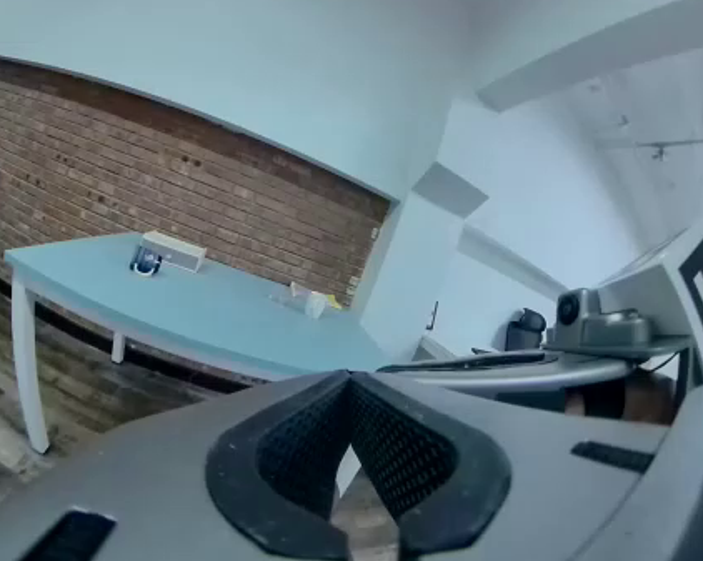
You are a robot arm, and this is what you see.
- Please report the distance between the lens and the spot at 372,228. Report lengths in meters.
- 1.406 m from the camera.
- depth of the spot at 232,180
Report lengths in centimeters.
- That's 111.6 cm.
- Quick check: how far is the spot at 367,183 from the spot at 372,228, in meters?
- Around 0.281 m, point to point.
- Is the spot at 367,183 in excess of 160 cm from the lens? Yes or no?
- No.
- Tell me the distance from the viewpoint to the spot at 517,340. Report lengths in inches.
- Estimated at 74.8 in.
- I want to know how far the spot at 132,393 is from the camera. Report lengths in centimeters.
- About 96.6 cm.
